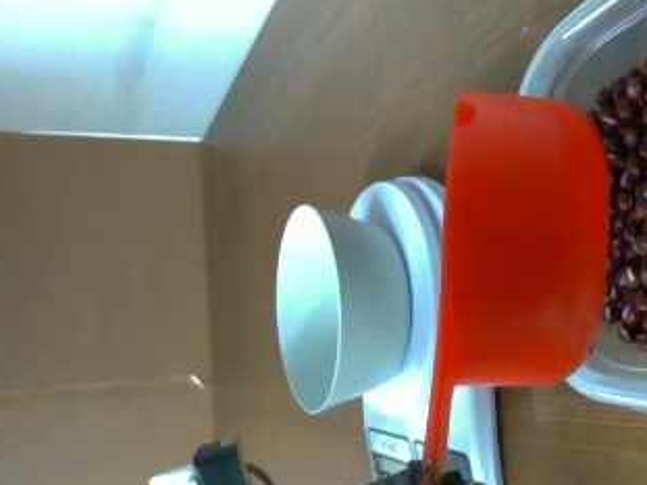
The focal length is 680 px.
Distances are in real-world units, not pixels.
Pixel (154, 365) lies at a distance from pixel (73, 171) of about 34 centimeters.
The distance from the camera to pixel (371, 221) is 41 centimeters.
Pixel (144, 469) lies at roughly 112 centimeters from the camera.
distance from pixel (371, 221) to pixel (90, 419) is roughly 85 centimeters
